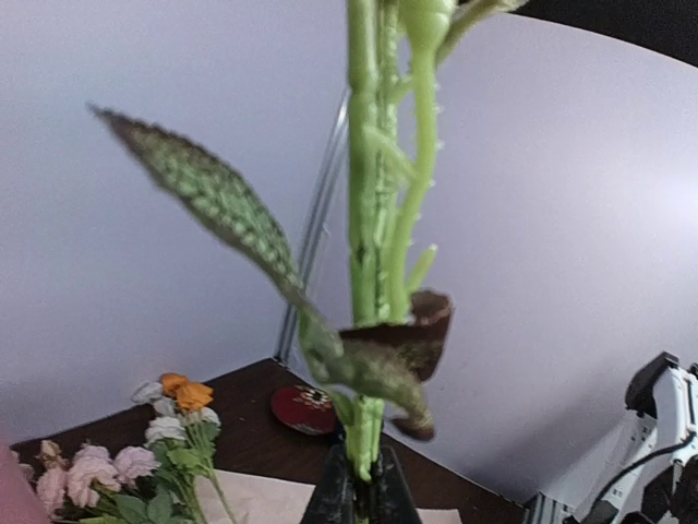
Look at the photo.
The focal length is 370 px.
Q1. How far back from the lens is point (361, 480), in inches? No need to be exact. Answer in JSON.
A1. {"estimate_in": 3}

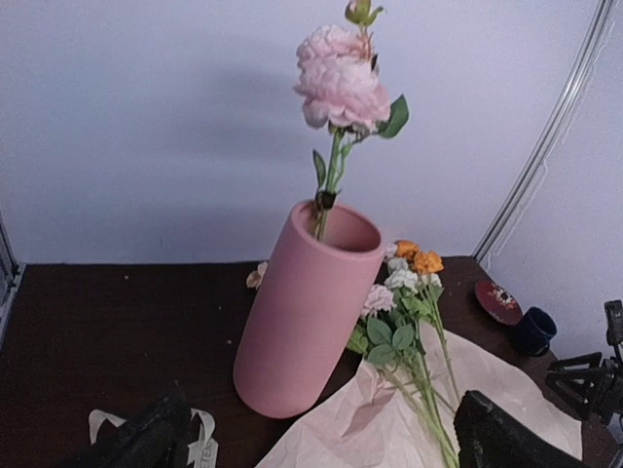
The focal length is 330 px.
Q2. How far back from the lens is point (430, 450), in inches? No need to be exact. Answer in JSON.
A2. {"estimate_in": 15}

